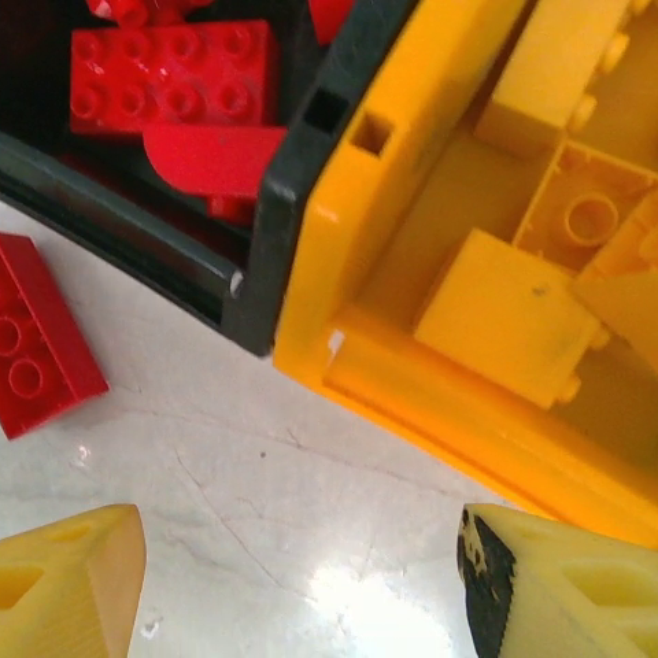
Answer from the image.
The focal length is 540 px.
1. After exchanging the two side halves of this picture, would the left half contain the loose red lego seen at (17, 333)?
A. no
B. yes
A
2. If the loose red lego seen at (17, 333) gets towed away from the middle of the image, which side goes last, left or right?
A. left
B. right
B
